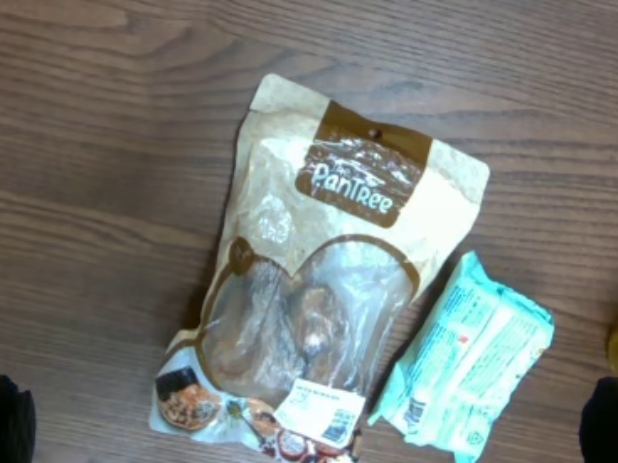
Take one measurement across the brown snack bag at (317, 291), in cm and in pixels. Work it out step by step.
Physical span: about 21.5 cm
Endpoints: (263, 452), (375, 123)
Apparent span = sqrt((375 - 263)^2 + (452 - 123)^2) = 348 px
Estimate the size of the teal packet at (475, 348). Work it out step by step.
Physical span: about 11.6 cm
Endpoints: (417, 443), (512, 290)
Apparent span = sqrt((512 - 417)^2 + (443 - 290)^2) = 180 px
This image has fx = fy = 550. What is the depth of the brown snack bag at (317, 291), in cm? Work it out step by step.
Distance from the camera = focal length * physical span / apparent span = 550 * 21.5 / 348 = 34.0 cm
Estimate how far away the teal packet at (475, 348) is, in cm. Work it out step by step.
Distance from the camera = focal length * physical span / apparent span = 550 * 11.6 / 180 = 35.4 cm
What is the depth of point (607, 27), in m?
0.355
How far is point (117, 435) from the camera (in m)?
0.357
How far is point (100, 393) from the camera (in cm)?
35.3
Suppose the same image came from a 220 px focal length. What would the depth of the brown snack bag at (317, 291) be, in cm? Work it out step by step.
Distance from the camera = focal length * physical span / apparent span = 220 * 21.5 / 348 = 13.6 cm
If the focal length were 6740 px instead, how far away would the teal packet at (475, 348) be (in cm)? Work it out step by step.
Distance from the camera = focal length * physical span / apparent span = 6740 * 11.6 / 180 = 434.4 cm
